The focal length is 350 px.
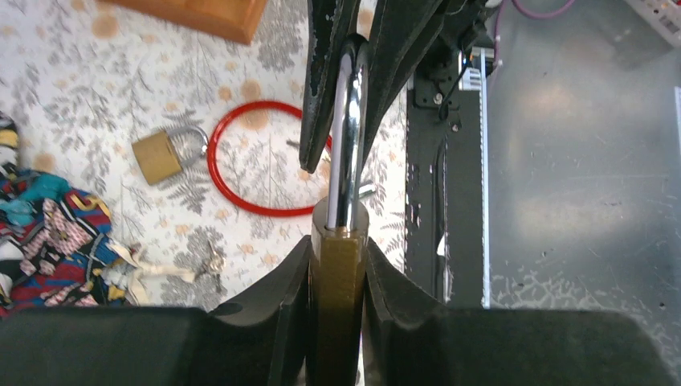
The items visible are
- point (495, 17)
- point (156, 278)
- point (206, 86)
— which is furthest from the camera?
point (495, 17)

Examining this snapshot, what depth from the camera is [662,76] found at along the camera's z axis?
1.922 feet

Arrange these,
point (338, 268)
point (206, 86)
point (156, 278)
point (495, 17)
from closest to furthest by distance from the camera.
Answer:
1. point (338, 268)
2. point (156, 278)
3. point (206, 86)
4. point (495, 17)

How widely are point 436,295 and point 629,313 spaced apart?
30.3 centimetres

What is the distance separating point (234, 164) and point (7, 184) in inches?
11.00

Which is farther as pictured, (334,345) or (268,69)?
(268,69)

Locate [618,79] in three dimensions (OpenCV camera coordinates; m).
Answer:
(0.469, -0.199, 0.579)

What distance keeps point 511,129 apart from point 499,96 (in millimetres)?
59

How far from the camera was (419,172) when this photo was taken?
526mm

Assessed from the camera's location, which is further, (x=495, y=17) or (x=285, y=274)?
(x=495, y=17)

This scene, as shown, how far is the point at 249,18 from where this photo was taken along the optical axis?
50.0 cm

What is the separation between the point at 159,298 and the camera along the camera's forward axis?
0.47 meters

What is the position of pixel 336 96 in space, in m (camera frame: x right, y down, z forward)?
(-0.001, -0.027, 0.092)

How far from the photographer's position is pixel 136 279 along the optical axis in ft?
1.51

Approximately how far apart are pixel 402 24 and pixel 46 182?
0.54 metres

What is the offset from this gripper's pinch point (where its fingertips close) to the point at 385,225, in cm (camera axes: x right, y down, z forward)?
(6.5, 2.4, 36.2)

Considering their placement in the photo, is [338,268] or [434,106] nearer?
[338,268]

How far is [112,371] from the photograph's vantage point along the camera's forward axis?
0.099 feet

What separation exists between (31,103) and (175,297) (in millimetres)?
351

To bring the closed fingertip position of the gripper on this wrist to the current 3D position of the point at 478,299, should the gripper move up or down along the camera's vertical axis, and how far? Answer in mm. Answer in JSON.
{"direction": "down", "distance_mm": 132}

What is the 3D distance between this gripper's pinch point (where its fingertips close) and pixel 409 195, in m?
0.39

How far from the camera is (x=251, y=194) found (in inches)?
19.74

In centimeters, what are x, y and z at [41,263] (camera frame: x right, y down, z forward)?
(-37.0, 8.2, 42.0)

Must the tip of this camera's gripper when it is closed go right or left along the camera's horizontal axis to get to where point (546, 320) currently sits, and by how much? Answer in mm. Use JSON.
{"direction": "right", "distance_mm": 22}

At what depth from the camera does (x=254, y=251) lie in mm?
490

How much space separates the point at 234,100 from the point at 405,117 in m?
0.26

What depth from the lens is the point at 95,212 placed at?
18.24 inches
